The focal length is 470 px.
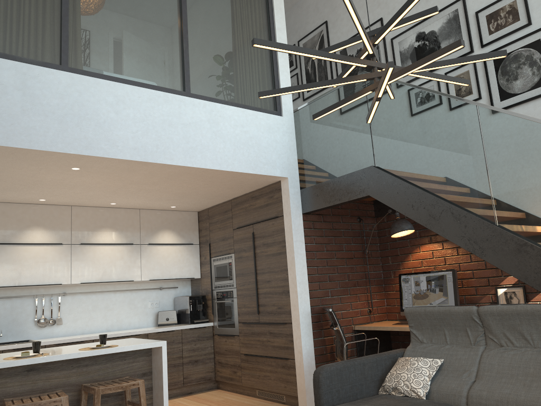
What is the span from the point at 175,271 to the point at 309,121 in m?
2.77

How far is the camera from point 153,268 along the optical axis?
20.3 feet

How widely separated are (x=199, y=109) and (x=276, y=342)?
2612 millimetres

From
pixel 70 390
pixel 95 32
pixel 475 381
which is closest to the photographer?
pixel 475 381

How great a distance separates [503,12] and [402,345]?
3.71 metres

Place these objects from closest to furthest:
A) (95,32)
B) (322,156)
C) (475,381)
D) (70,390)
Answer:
1. (475,381)
2. (70,390)
3. (95,32)
4. (322,156)

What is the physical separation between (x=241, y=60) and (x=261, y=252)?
85.5 inches

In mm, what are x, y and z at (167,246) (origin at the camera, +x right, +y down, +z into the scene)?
(-1400, 591, 6352)

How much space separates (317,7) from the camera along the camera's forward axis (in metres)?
6.96

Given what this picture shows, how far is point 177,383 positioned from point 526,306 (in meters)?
4.23

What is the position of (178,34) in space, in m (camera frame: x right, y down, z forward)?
(-0.92, -1.68, 4.68)

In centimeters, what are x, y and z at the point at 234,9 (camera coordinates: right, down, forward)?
(-40, -214, 518)

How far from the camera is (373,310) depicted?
550cm

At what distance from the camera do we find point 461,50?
5.00 meters

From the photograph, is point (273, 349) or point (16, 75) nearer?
point (16, 75)

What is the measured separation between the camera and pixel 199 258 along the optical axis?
21.7 ft

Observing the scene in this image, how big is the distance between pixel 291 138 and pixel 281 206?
775mm

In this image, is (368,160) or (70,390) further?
(368,160)

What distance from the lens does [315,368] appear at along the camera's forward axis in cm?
483

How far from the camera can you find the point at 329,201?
4.79 m

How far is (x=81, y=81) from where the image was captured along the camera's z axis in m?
3.94

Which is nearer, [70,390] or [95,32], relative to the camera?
[70,390]

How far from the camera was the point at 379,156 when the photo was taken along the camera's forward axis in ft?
14.3
